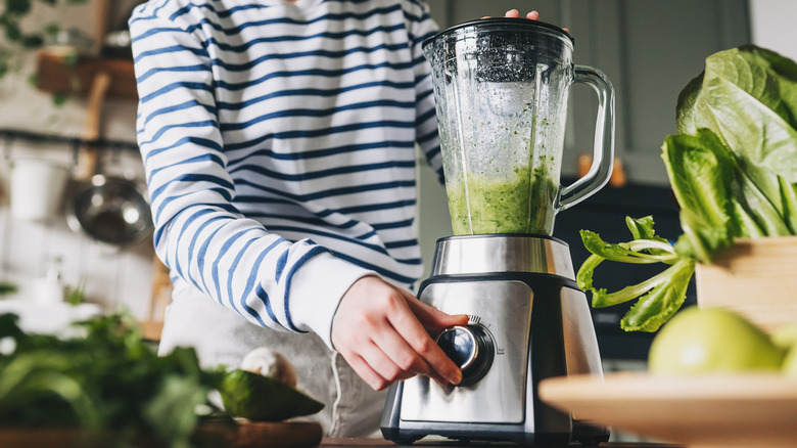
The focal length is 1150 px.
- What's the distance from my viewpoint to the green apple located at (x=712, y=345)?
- 71.3 centimeters
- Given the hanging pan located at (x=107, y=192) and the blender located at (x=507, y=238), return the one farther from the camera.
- The hanging pan
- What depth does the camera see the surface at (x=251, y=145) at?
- 131.7 centimeters
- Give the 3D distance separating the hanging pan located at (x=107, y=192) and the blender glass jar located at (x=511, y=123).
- 166.5 centimeters
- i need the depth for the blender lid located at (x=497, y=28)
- 109.6 centimeters
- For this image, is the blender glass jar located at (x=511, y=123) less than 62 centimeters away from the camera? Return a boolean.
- False
